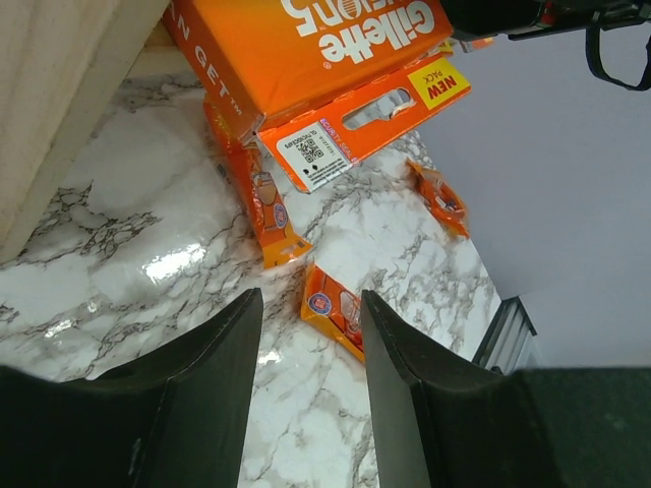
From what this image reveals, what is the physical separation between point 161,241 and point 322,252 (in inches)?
7.44

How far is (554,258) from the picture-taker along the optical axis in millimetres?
752

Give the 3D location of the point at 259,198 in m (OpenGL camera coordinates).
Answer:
(-0.064, 0.047, -0.376)

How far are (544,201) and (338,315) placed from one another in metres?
0.516

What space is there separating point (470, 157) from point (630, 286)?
14.26 inches

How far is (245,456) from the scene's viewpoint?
0.325 metres

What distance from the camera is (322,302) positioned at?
409mm

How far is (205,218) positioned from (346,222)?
7.86 inches

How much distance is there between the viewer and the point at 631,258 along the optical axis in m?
0.680

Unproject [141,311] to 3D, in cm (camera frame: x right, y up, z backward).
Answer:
(-14.3, -4.8, -30.3)

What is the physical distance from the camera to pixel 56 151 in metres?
0.149

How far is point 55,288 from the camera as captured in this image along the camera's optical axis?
0.880 feet

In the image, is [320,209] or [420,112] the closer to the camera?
[420,112]

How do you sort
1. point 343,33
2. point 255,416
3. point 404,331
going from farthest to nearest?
point 255,416
point 343,33
point 404,331

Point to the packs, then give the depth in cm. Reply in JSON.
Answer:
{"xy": [312, 297], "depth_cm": 40.6}

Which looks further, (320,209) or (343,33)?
(320,209)

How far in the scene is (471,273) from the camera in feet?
2.377

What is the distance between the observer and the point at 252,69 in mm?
119
